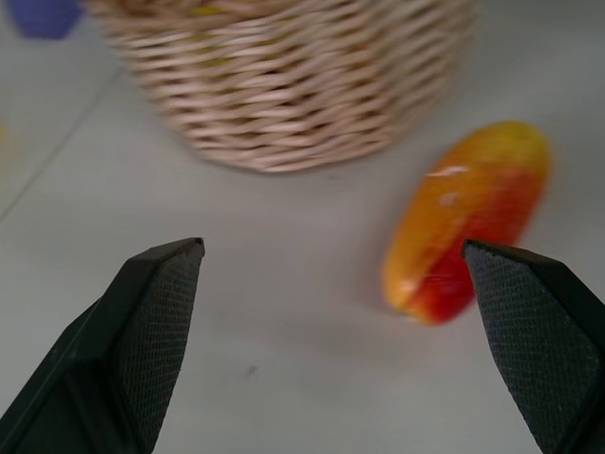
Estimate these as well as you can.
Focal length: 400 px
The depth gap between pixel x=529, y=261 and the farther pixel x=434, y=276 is 7.2 cm.
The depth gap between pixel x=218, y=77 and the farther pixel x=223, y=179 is 6.5 cm.
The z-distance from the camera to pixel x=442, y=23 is 18.3 cm.
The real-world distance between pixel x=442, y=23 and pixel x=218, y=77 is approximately 10.7 cm.
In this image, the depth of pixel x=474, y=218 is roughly 15.6 cm.
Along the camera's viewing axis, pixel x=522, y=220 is 16.5 cm out.
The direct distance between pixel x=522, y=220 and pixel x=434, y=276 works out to 5.0 cm.
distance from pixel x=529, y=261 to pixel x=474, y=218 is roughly 8.1 cm
